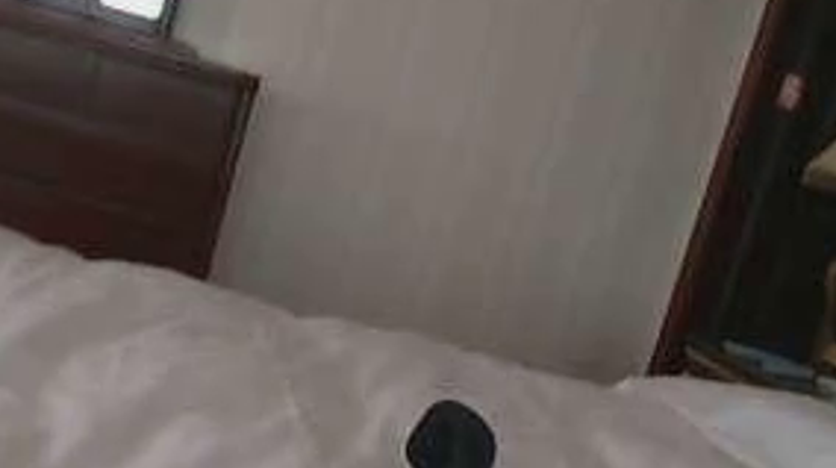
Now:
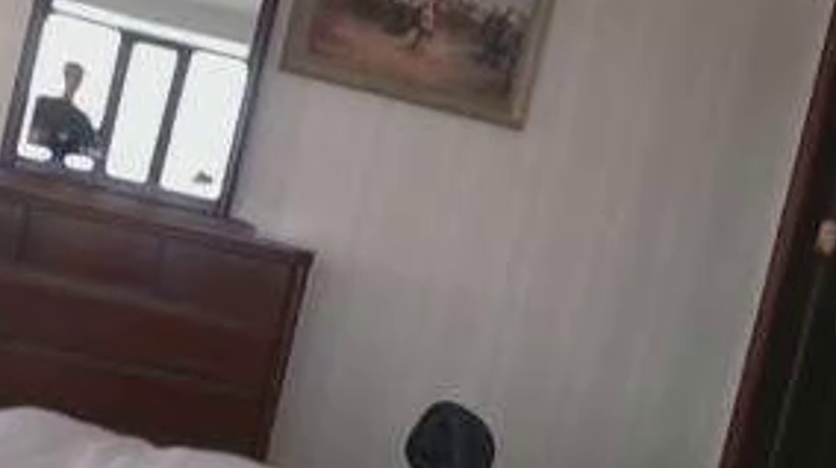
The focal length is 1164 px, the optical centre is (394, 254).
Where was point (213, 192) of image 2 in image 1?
[154, 12]
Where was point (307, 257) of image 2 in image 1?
[252, 83]
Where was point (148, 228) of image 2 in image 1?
[82, 43]
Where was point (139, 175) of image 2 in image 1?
out of view
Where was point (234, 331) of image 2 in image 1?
[173, 158]
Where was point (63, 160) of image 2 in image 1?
out of view
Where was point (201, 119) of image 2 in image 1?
out of view
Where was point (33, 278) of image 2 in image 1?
out of view
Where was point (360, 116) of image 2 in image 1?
out of view
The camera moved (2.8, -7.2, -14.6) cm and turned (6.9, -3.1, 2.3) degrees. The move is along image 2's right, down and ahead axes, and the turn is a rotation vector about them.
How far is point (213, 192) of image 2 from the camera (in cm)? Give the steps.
Match in image 1: (154, 12)
Lens distortion: small
Corrected for the turn = (154, 12) rotated by (-6.9, 3.1, -2.3) degrees = (216, 165)
Shift in y = 165 − 192 = -27 px
Pixels from centre = 165 − 254 = -89 px
Depth = (focal length × move down − pixels from centre × move ahead) / shift = (1164 × (-7.2) − (-89) × (-14.6)) / (-27) = (-8380.8 − 1299.4) / (-27) = -9680.2 / (-27) = 358.5 cm
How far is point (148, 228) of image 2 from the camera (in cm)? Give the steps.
Match in image 1: (82, 43)
Lens distortion: small
Corrected for the turn = (82, 43) rotated by (-6.9, 3.1, -2.3) degrees = (147, 198)
Shift in y = 198 − 228 = -30 px
Pixels from centre = 198 − 254 = -56 px
Depth = (focal length × move down − pixels from centre × move ahead) / shift = (1164 × (-7.2) − (-56) × (-14.6)) / (-30) = (-8380.8 − 817.6) / (-30) = -9198.4 / (-30) = 306.6 cm
